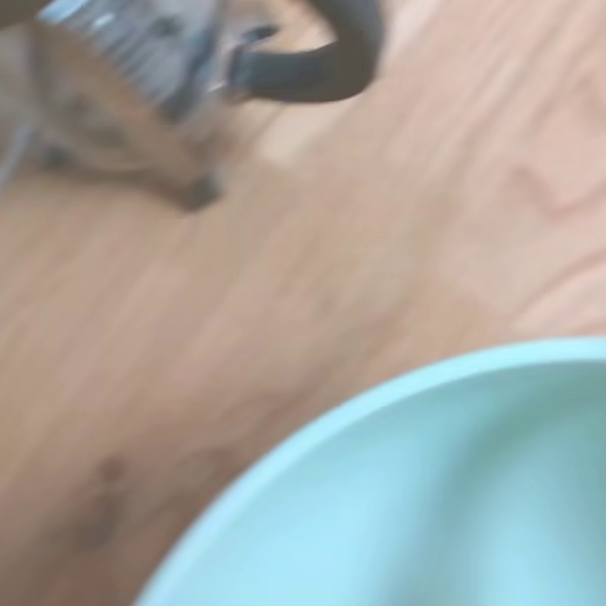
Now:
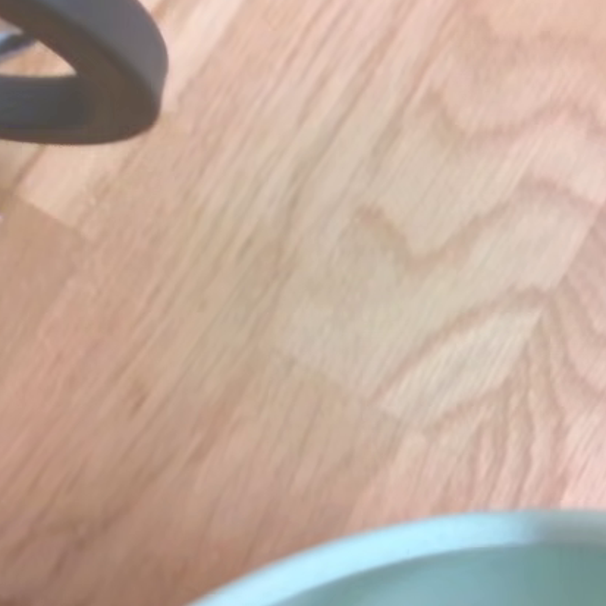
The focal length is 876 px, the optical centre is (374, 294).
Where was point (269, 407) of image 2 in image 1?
[430, 318]
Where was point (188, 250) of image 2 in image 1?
[377, 195]
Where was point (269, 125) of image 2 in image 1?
[447, 101]
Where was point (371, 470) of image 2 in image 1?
hidden
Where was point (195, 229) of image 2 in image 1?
[383, 179]
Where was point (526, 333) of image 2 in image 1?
out of view
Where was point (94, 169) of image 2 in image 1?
[311, 131]
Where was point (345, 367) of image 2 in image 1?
[493, 292]
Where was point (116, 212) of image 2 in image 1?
[325, 163]
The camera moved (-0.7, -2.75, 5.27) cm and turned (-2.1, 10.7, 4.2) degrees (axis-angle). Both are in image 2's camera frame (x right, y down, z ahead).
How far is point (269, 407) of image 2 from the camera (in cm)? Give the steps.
Match in image 1: (430, 318)
Lens distortion: small
With the camera's turn undone = (430, 318) rotated by (2.1, -10.7, -4.2) degrees = (266, 288)
Parallax in y = 288 - 407 = -119 px
Pixels from centre = 288 - 294 = -6 px
Depth = (focal length · move down - pixels from centre · move ahead) / parallax = (876 · (-2.75) - (-6) · 5.27) / (-119) = (-2409 - (-31.62)) / (-119) = -2377.38 / (-119) = 20.0 cm
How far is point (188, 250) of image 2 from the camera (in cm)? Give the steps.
Match in image 1: (377, 195)
Lens distortion: small
With the camera's turn undone = (377, 195) rotated by (2.1, -10.7, -4.2) degrees = (203, 166)
Parallax in y = 166 - 250 = -84 px
Pixels from centre = 166 - 294 = -128 px
Depth = (focal length · move down - pixels from centre · move ahead) / parallax = (876 · (-2.75) - (-128) · 5.27) / (-84) = (-2409 - (-674.56)) / (-84) = -1734.44 / (-84) = 20.6 cm
